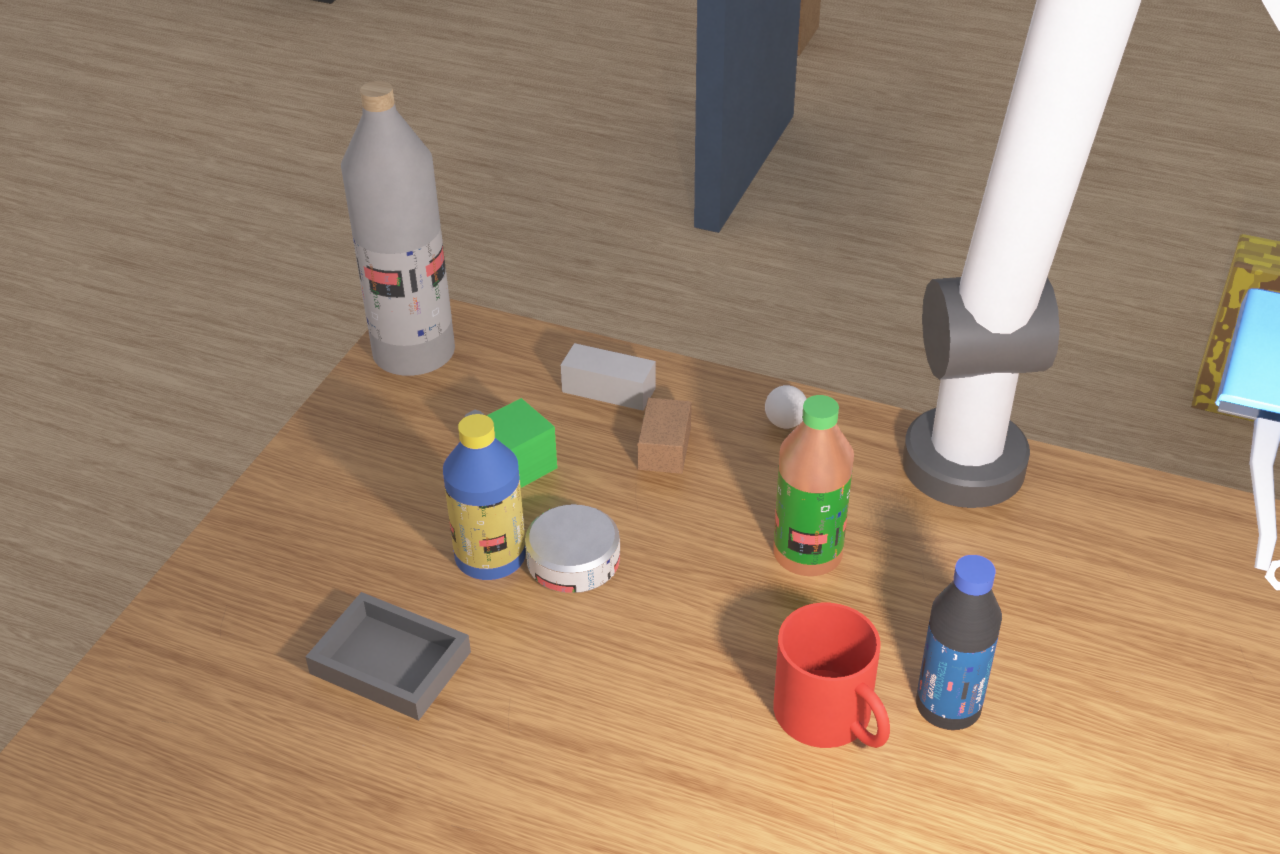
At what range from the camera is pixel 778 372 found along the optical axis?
2.644 meters

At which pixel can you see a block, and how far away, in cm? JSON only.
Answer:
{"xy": [608, 376], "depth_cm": 152.0}

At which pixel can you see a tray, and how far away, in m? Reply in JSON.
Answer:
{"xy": [389, 655], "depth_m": 1.294}

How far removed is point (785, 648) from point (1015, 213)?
0.394 meters

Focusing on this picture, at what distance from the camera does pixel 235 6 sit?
12.226ft

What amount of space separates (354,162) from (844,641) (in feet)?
2.103

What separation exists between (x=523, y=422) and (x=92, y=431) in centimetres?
137.6

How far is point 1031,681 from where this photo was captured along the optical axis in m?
1.269

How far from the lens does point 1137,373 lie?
2.629 m

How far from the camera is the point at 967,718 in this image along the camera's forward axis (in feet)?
4.017

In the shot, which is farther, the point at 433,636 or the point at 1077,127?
the point at 433,636

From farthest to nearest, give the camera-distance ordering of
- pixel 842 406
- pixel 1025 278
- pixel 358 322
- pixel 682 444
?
1. pixel 358 322
2. pixel 842 406
3. pixel 682 444
4. pixel 1025 278

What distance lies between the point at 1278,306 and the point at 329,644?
804mm

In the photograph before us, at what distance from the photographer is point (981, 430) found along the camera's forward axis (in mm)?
1386

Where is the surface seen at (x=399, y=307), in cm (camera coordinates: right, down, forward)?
(-24.3, -12.1, 152.1)

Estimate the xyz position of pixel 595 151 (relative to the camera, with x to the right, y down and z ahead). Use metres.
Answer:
(-0.094, -0.585, 3.199)

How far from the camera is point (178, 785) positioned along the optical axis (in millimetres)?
1201

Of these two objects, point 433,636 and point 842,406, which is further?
point 842,406

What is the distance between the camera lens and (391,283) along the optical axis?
150.1 cm
